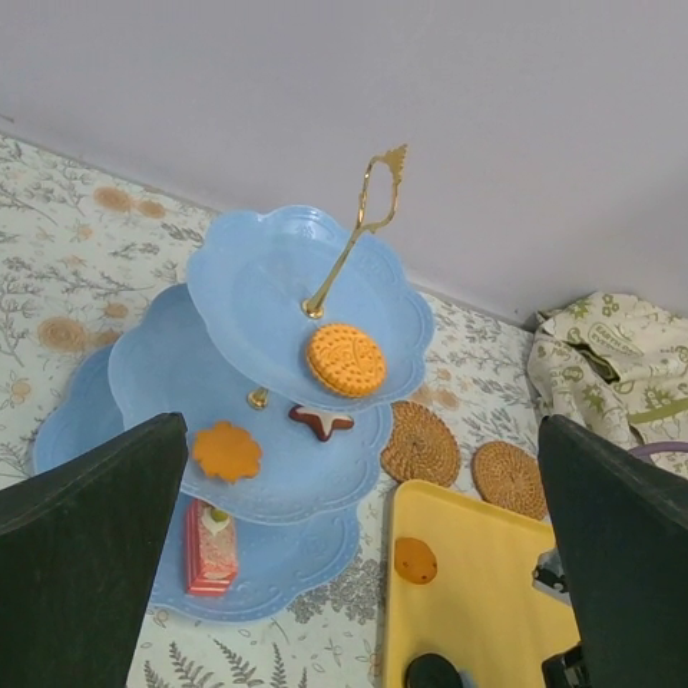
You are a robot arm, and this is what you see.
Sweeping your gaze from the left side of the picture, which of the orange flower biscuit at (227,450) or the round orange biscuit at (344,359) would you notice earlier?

The orange flower biscuit

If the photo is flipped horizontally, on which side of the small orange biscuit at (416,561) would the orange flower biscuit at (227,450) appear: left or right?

Right

